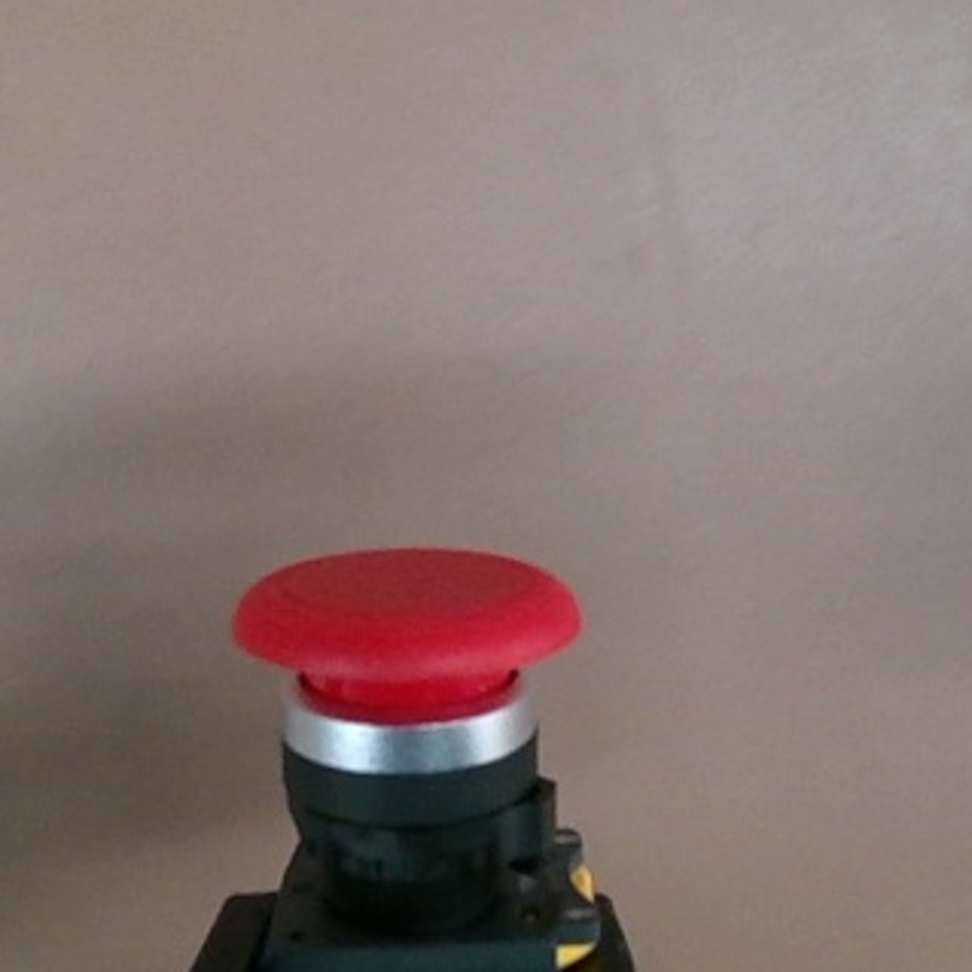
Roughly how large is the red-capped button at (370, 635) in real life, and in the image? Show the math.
Actual size ≈ 3.8 cm
Endpoints: (236, 635), (574, 635)
Size in the image = 574 - 236 = 338 px
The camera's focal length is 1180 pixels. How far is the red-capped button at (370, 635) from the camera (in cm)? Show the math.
Distance = focal length · actual size / size in the image = 1180 · 3.8 / 338 = 13.3 cm
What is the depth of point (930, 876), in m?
0.349
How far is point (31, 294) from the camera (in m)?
0.310
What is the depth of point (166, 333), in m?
0.313
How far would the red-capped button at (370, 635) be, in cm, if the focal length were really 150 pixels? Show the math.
Distance = focal length · actual size / size in the image = 150 · 3.8 / 338 = 1.7 cm
